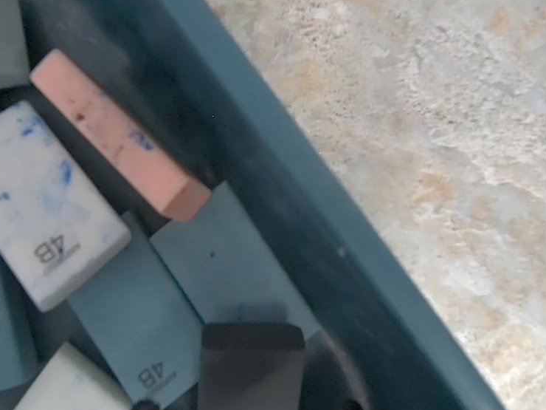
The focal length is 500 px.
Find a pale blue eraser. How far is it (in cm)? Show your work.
Pixel: (223, 264)
Edges: (194, 307), (273, 255)
Apparent size = √((273 − 194)² + (307 − 255)²) = 95 px
Real size ≈ 2.4 cm
Depth = focal length × real size ÷ apparent size = 500 × 2.4 ÷ 95 = 12.6 cm
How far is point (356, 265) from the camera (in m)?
0.078
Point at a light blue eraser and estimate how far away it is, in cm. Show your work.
Pixel: (134, 310)
Edges: (95, 343), (179, 288)
Apparent size = √((179 − 95)² + (343 − 288)²) = 100 px
Real size ≈ 2.4 cm
Depth = focal length × real size ÷ apparent size = 500 × 2.4 ÷ 100 = 12.0 cm
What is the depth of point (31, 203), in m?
0.116
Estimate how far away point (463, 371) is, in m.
0.078
